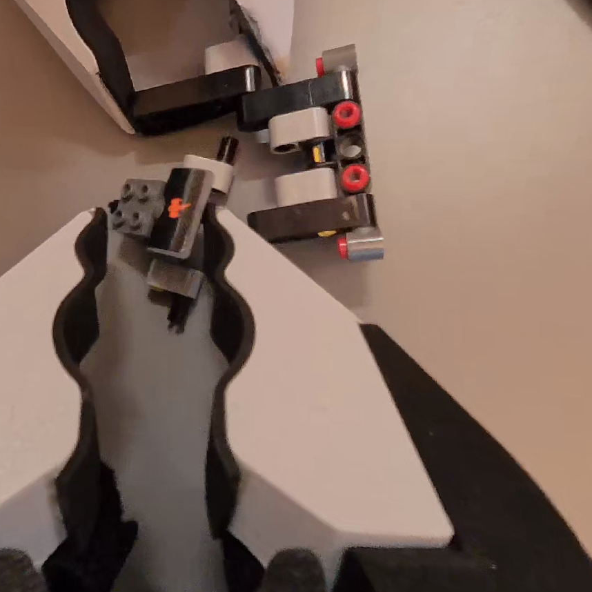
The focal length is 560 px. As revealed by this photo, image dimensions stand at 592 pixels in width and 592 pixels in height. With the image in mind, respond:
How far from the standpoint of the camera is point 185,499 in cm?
15.3

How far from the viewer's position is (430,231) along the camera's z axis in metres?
0.158

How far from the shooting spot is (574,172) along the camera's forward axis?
0.158 m

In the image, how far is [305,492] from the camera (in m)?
0.071

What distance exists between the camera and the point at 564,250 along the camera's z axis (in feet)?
0.512

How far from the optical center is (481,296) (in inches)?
6.14
